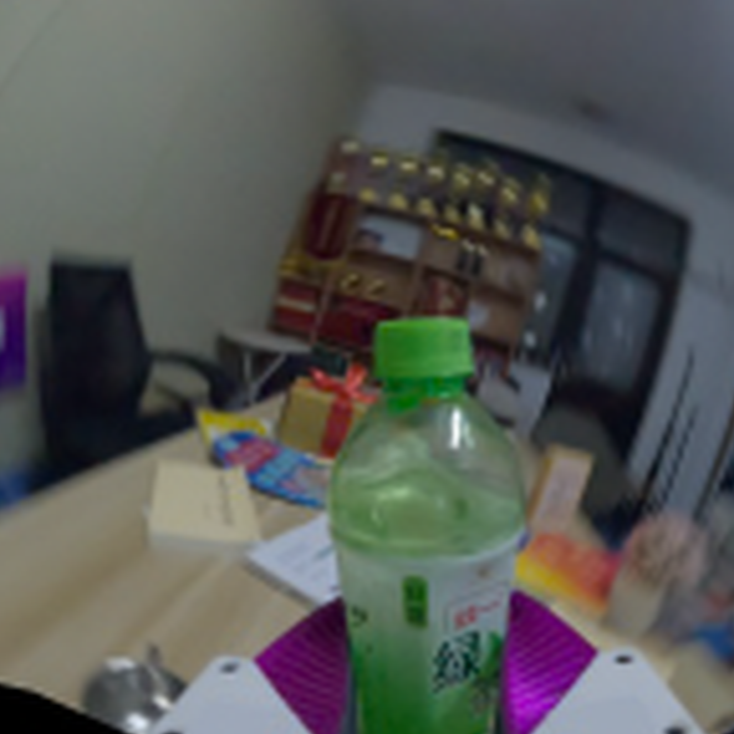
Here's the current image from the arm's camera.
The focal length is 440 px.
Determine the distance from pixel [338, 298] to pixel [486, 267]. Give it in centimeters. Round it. 110 cm
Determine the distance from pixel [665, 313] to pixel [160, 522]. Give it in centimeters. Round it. 359 cm
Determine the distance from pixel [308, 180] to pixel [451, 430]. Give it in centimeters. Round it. 327 cm
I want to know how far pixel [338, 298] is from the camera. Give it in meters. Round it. 3.24 m
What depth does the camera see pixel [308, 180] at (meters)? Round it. 3.02 m
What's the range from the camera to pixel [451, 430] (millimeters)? 92 mm
